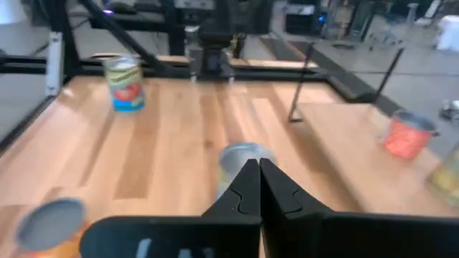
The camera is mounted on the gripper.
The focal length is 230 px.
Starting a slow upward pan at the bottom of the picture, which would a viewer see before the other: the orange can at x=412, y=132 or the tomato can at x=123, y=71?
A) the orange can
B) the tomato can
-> A
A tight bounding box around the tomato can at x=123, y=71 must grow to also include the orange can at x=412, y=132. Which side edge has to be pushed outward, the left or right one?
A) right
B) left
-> A
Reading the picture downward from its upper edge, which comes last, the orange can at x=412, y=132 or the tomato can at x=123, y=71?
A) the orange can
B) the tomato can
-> A
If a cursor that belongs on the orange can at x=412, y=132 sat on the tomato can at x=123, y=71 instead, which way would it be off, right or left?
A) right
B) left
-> B
